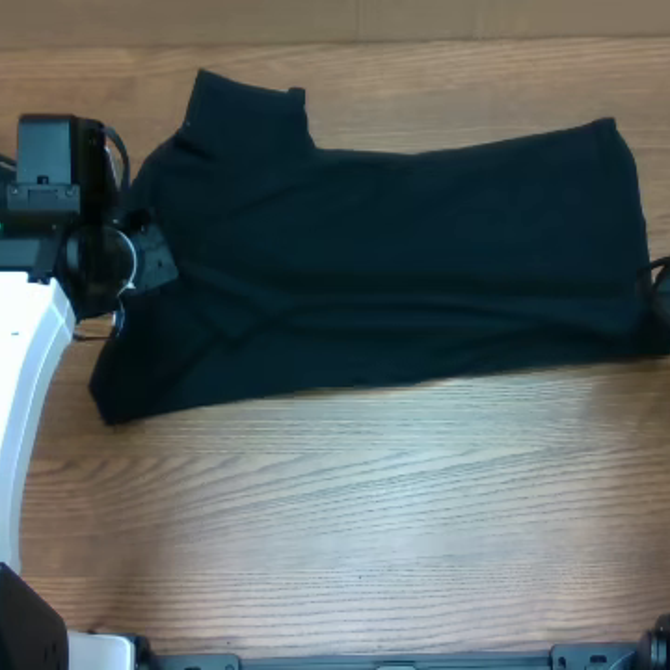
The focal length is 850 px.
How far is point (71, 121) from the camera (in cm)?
58.2
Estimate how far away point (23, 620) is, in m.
0.424
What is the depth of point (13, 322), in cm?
48.6
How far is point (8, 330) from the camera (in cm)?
48.4
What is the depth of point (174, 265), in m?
0.700
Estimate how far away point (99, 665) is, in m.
0.622
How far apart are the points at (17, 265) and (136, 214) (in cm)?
20.0
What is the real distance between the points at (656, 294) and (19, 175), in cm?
53.4
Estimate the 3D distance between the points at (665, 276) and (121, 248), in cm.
47.0
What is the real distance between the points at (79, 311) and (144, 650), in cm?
32.2
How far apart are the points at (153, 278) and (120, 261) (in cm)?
5.0
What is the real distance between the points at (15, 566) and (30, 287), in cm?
15.9
